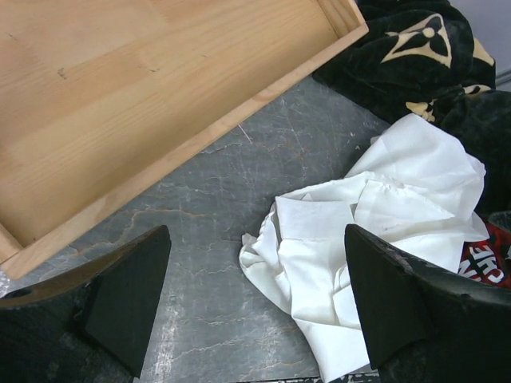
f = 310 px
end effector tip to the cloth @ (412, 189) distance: 0.390m
